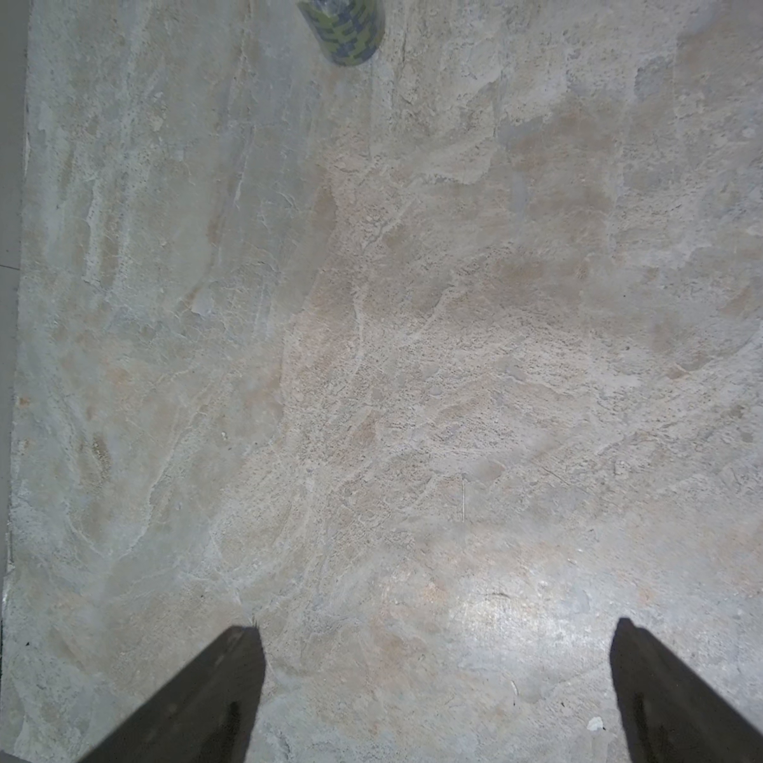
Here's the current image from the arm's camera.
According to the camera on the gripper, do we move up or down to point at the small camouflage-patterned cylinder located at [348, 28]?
Up
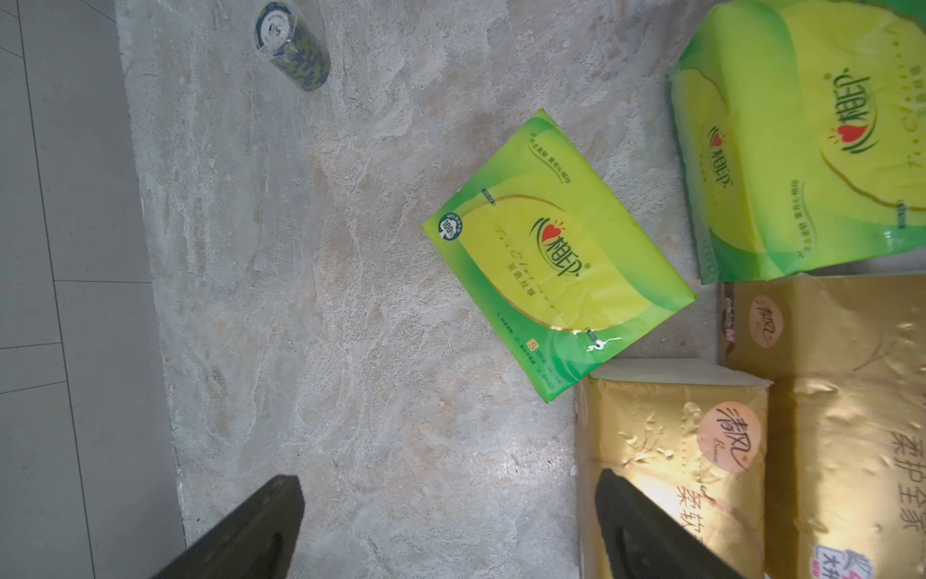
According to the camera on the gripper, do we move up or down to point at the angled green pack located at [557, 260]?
Up
